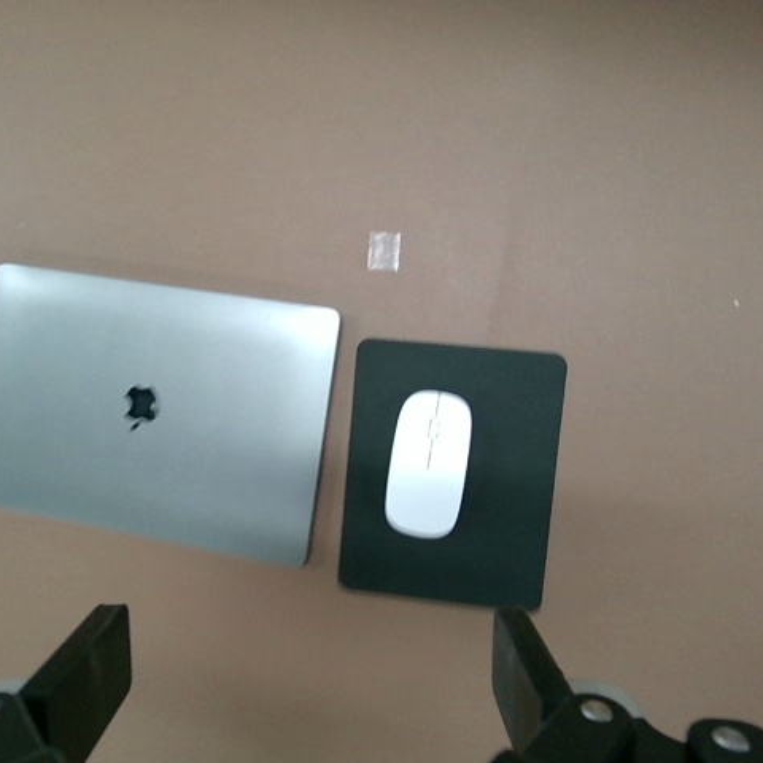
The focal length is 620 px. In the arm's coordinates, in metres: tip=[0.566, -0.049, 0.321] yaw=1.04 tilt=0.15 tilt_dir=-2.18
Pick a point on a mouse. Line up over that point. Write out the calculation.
Mouse: pixel (429, 457)
Where the gripper would land: (401, 437)
Offset right in the image: about 0.022 m
Offset up in the image: about -0.016 m
Image right, in the arm's axes = (cos(yaw), sin(yaw)) = (cos(1.04), sin(1.04)) = (0.506, 0.862)
Image up, in the arm's axes = (-sin(yaw), cos(yaw)) = (-0.862, 0.506)
Move = offset right * image right + offset up * image up = 0.022 * (0.506, 0.862) + (-0.016) * (-0.862, 0.506) = (0.025, 0.011) m
Goal = tip + move = (0.566, -0.049) + (0.025, 0.011) = (0.591, -0.038) m
Length of the move = sqrt(0.025^2 + 0.011^2) = 0.027 m
Lined up before moving (within 0.02 m)? 0.027 >= 0.02, so no
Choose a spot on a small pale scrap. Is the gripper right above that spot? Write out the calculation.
Small pale scrap: pixel (383, 242)
Where the gripper would land: (401, 437)
Offset right in the image: about -0.013 m
Offset up in the image: about 0.151 m
Image right, in the arm's axes = (cos(yaw), sin(yaw)) = (cos(1.04), sin(1.04)) = (0.506, 0.862)
Image up, in the arm's axes = (-sin(yaw), cos(yaw)) = (-0.862, 0.506)
Move = offset right * image right + offset up * image up = -0.013 * (0.506, 0.862) + 0.151 * (-0.862, 0.506) = (-0.137, 0.065) m
Goal = tip + move = (0.566, -0.049) + (-0.137, 0.065) = (0.429, 0.016) m
Length of the move = sqrt((-0.137)^2 + 0.065^2) = 0.152 m
Lined up (within 0.02 m)? 0.152 >= 0.02, so no
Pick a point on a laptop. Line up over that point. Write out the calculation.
Laptop: pixel (150, 409)
Where the gripper would land: (401, 437)
Offset right in the image: about -0.208 m
Offset up in the image: about 0.021 m
Image right, in the arm's axes = (cos(yaw), sin(yaw)) = (cos(1.04), sin(1.04)) = (0.506, 0.862)
Image up, in the arm's axes = (-sin(yaw), cos(yaw)) = (-0.862, 0.506)
Move = offset right * image right + offset up * image up = -0.208 * (0.506, 0.862) + 0.021 * (-0.862, 0.506) = (-0.123, -0.169) m
Goal = tip + move = (0.566, -0.049) + (-0.123, -0.169) = (0.443, -0.218) m
Length of the move = sqrt((-0.123)^2 + (-0.169)^2) = 0.209 m
Lined up before moving (within 0.02 m)? 0.209 >= 0.02, so no
